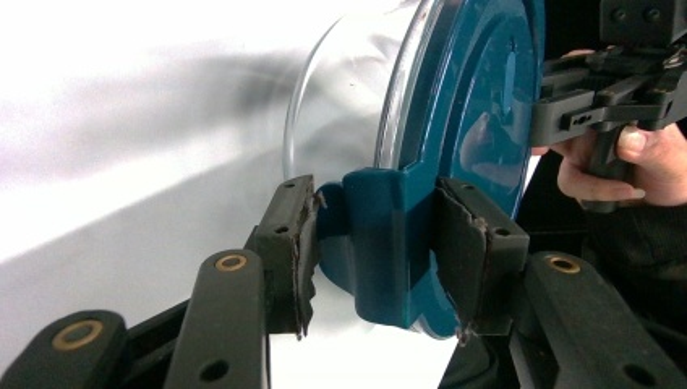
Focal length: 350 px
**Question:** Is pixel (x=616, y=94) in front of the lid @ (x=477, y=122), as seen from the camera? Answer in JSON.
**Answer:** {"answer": false}

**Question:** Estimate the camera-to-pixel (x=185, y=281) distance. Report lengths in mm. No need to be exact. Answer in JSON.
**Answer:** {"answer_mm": 132}

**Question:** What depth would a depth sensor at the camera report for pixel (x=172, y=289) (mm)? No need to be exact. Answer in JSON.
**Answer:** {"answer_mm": 128}

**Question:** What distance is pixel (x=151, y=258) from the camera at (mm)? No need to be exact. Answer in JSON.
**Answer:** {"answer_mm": 127}

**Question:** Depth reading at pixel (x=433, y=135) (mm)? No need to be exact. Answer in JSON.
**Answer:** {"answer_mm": 95}

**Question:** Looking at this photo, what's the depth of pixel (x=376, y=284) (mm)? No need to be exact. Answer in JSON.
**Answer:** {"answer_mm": 100}

